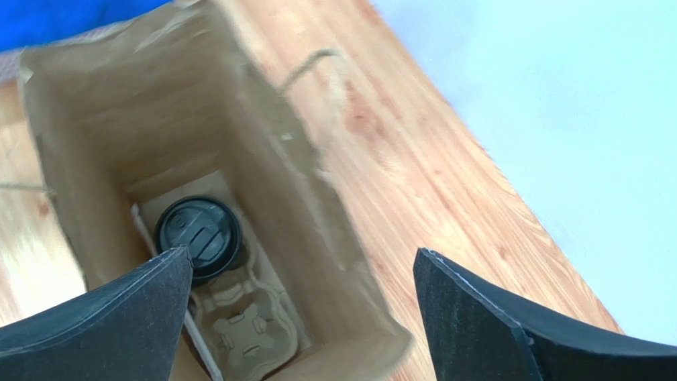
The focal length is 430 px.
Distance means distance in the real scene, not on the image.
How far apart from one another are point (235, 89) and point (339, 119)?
0.327 metres

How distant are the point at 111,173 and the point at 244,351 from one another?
24.5 cm

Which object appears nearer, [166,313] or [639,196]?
[166,313]

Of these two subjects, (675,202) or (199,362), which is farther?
(675,202)

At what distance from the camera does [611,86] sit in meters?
0.504

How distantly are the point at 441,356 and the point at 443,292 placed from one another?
0.062 feet

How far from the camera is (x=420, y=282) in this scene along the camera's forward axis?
144mm

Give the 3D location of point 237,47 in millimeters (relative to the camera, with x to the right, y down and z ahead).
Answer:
(-70, -99, 298)

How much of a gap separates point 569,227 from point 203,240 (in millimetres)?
512

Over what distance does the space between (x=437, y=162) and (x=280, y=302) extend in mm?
318

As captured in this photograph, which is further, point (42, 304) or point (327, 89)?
point (327, 89)

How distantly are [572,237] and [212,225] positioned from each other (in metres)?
0.512

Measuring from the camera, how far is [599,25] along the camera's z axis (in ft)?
1.597

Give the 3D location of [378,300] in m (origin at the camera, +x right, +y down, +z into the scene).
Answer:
(0.024, 0.068, 0.267)

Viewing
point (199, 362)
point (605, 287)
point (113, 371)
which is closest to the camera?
point (113, 371)

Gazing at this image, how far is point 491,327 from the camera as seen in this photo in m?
0.091

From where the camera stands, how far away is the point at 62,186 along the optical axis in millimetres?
237

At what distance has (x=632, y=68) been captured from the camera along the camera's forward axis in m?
0.479

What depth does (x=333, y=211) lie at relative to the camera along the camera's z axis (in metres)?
0.289

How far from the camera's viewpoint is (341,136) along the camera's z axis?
0.644 m

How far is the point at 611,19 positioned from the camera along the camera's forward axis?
47.5 centimetres

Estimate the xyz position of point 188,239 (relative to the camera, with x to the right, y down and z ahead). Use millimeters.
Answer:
(-151, 49, 422)

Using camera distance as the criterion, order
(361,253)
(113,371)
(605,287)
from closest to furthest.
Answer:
(113,371), (361,253), (605,287)
